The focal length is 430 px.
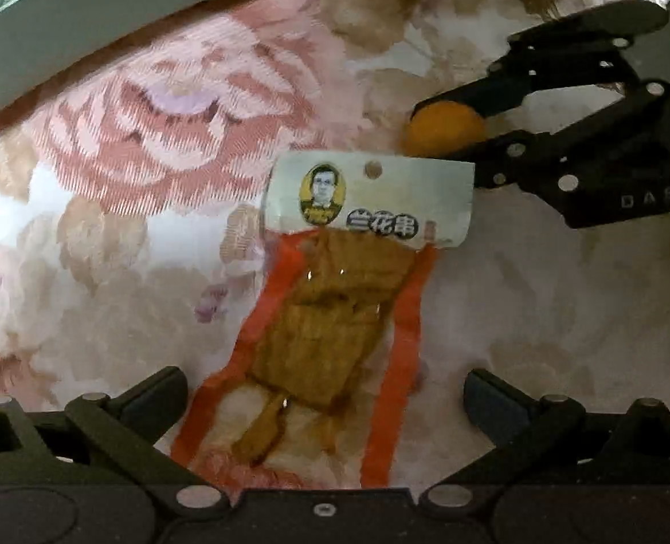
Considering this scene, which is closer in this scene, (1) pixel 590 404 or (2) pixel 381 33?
(1) pixel 590 404

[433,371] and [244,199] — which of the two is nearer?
[433,371]

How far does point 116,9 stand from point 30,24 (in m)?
0.033

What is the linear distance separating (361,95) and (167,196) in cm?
10.7

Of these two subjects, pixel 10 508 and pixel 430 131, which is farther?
pixel 430 131

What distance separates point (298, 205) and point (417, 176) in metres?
0.048

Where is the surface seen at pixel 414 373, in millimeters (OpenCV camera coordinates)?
(29, 37, 151)

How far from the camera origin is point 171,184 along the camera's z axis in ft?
0.571

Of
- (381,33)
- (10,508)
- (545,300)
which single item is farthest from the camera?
(381,33)

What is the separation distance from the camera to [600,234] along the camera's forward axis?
182 mm

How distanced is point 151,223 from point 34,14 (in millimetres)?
100

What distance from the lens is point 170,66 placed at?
6.30 inches

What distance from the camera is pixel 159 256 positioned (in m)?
0.165

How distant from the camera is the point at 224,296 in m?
0.161

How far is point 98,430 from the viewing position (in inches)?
2.82

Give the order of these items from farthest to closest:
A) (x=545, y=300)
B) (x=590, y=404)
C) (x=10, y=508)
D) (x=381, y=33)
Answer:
(x=381, y=33)
(x=545, y=300)
(x=590, y=404)
(x=10, y=508)

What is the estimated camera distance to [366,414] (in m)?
0.144

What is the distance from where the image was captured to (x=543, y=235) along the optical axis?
18.0cm

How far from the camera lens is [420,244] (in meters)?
0.161

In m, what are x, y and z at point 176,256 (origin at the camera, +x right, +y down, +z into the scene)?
(-0.064, -0.006, 0.166)

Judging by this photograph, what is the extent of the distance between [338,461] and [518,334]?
3.34 inches

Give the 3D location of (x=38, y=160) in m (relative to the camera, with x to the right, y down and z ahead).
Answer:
(-0.127, -0.048, 0.148)

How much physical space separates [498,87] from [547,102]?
0.075 m
